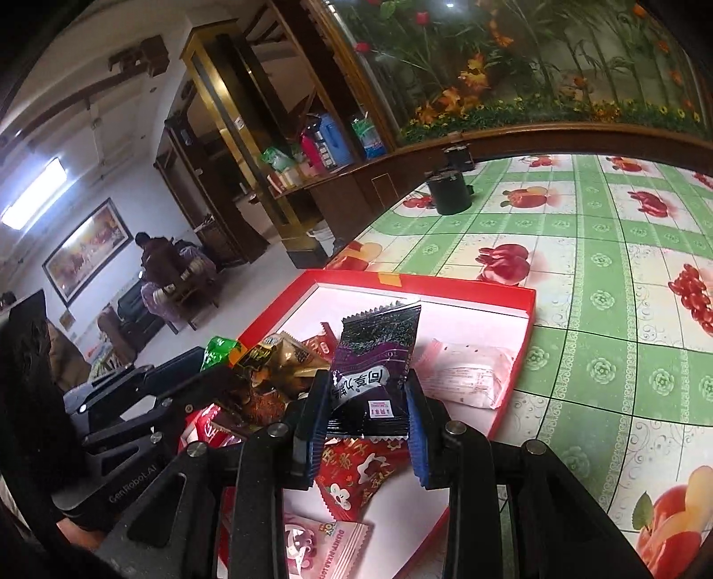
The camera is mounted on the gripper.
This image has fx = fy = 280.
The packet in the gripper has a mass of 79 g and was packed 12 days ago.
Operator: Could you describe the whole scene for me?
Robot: A gripper is holding a dark, shiny snack packet above a red-rimmed box with more wrapped snacks inside. The box sits on a table covered with a green and white cloth printed with fruit. Behind it is a room with a framed picture, a person sitting down and a decorative display of plants and flowers.
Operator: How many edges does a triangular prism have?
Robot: Nine edges
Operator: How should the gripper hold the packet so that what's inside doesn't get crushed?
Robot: Grip it gently by its sides with just enough force to keep it from slipping.
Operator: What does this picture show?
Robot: It shows a robotic gripper holding a wrapped snack over an open box of assorted packets on a table indoors.
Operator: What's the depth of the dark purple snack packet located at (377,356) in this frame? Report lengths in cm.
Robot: The depth is 11.4 cm.
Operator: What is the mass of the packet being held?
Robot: The packet has a mass of 79 g.
